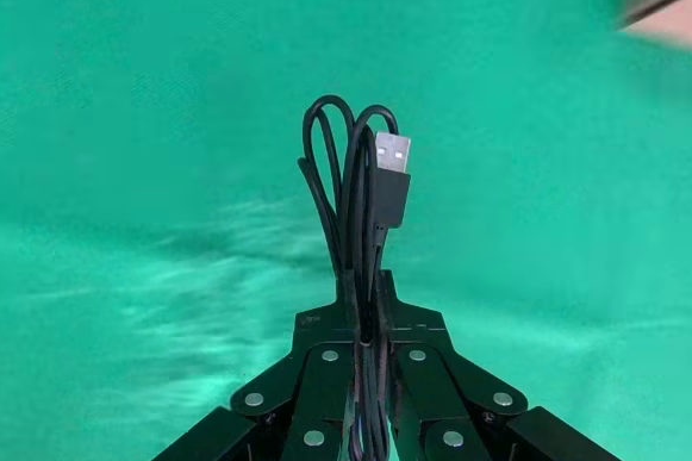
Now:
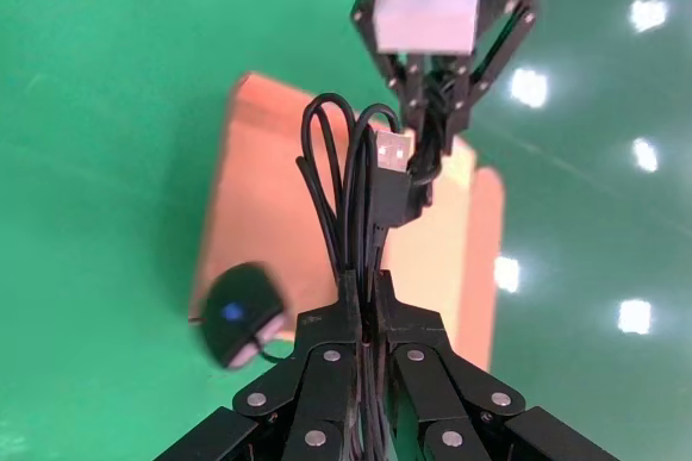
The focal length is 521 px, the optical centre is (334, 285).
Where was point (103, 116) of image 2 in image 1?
out of view
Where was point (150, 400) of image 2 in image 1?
[568, 172]
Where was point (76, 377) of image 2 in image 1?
[451, 121]
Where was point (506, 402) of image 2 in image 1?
on the gripper
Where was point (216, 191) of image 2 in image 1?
out of view
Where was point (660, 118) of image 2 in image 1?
out of view
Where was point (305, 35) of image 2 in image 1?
out of view
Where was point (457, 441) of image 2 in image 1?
on the gripper
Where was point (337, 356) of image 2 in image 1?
on the gripper
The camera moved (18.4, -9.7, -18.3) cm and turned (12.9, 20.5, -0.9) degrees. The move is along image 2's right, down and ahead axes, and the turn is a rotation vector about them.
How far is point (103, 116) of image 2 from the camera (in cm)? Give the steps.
Same point in image 1: out of view, so can't triangulate
Depth by eye ≈ 46.4 cm
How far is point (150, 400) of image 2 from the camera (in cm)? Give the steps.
Same point in image 1: (568, 172)
Lens distortion: small
With the camera's turn undone = (568, 172) rotated by (-12.9, -20.5, 0.9) degrees = (365, 299)
Disparity in x = 365 - 150 = 215 px
Pixels from centre = 365 - 334 = 31 px
Depth = (focal length * move right - pixels from centre * move ahead) / disparity = (521 * 18.4 - 31 * (-18.3)) / 215 = (9586.4 - (-567.3)) / 215 = 10153.7 / 215 = 47.2 cm
